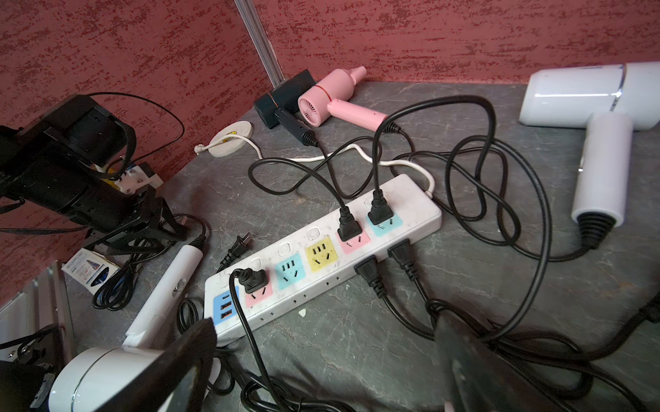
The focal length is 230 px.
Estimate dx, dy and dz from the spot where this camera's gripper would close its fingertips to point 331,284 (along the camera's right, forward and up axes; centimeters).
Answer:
(0.6, 17.5, -3.9)

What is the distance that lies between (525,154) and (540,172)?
3.3 centimetres

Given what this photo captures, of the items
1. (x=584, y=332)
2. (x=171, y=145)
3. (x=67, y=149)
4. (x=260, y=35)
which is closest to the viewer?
(x=584, y=332)

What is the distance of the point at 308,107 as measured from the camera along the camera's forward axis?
1.571 feet

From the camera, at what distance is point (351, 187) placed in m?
0.369

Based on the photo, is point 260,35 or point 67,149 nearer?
point 67,149

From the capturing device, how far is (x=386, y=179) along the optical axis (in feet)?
1.165

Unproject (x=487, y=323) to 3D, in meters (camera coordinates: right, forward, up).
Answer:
(0.149, 0.213, -0.105)

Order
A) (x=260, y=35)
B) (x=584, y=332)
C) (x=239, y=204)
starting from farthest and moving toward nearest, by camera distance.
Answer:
(x=260, y=35), (x=239, y=204), (x=584, y=332)

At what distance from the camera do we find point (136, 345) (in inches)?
10.50

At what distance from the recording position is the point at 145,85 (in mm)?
545

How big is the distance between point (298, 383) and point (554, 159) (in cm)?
38.5

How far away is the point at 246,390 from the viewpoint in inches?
8.45

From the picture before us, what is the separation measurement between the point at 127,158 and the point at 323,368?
1.177 feet

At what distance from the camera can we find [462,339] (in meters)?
0.079

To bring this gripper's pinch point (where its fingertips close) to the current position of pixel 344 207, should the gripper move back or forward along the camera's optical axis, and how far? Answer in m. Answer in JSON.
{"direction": "forward", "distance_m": 0.166}

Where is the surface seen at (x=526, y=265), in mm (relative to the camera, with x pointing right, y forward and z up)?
(200, 230, -60)

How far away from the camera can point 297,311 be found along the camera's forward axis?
0.274 meters

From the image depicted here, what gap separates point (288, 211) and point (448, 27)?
420mm

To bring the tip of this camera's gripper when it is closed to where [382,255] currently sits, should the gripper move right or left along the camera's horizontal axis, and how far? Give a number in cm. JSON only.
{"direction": "right", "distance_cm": 6.5}

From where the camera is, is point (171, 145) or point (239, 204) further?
point (171, 145)

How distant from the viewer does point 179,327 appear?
0.305 metres

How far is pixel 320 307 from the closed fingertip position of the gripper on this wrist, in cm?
18.5

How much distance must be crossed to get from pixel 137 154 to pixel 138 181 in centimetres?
23.7

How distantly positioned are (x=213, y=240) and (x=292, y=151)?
0.220 metres

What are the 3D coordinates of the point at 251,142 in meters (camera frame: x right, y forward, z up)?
(-0.179, 0.562, 0.135)

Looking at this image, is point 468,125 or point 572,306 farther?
point 468,125
